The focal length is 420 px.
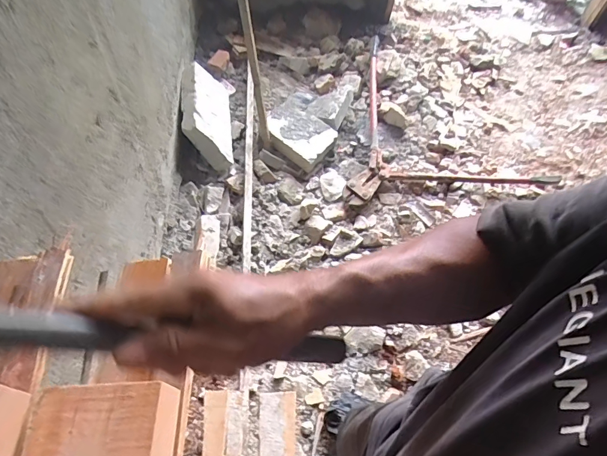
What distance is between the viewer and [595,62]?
7.189 ft

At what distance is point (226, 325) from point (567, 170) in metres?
1.874

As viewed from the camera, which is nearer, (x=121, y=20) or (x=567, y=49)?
(x=121, y=20)

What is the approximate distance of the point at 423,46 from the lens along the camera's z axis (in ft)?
6.596

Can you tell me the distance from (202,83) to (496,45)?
1.484m

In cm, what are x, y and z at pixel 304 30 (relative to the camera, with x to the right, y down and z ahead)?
(0.5, -98.5, 210.4)

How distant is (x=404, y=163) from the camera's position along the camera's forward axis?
163.8 centimetres

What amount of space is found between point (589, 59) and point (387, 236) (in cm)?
166.1

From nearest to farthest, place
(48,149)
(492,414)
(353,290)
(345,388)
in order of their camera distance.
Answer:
1. (492,414)
2. (353,290)
3. (48,149)
4. (345,388)

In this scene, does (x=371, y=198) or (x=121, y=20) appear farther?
(x=371, y=198)

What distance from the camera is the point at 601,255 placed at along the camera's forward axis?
23.1 cm

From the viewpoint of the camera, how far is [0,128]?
1.813ft

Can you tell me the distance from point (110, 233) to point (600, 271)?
90.3cm

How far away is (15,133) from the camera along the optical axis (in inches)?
23.12

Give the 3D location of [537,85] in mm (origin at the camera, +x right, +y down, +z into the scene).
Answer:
(1119, -682, 2010)

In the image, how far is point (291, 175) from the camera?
1.608 m

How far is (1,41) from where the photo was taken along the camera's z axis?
1.823 feet

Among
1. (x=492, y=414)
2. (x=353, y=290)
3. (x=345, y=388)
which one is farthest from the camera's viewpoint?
(x=345, y=388)

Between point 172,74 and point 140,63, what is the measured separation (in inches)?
14.62

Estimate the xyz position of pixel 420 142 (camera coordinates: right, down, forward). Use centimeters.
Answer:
(47.5, -34.8, 170.7)

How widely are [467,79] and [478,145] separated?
0.399m

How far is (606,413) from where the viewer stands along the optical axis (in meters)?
0.181
